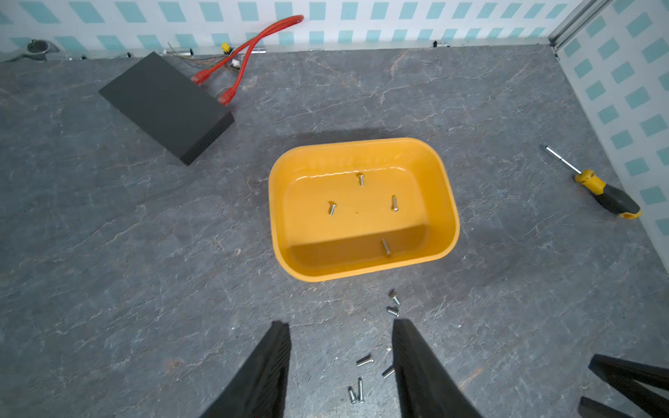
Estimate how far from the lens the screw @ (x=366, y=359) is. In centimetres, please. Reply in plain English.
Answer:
The estimated depth of the screw @ (x=366, y=359) from the camera is 30.8 centimetres.
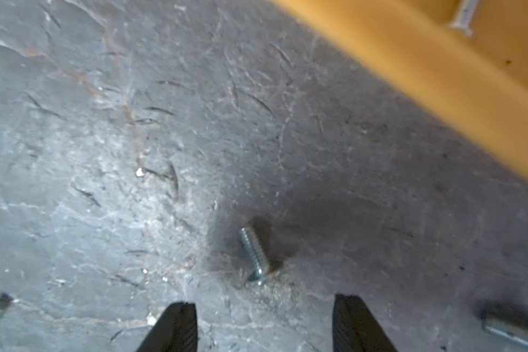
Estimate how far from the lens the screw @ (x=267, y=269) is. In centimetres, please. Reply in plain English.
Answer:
The estimated depth of the screw @ (x=267, y=269) from the camera is 11.1 centimetres.
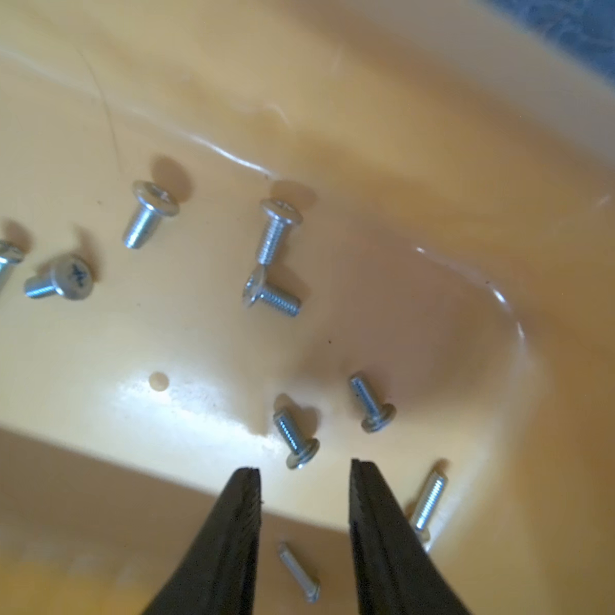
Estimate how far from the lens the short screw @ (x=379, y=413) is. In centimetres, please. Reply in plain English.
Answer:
The estimated depth of the short screw @ (x=379, y=413) from the camera is 10.7 centimetres.
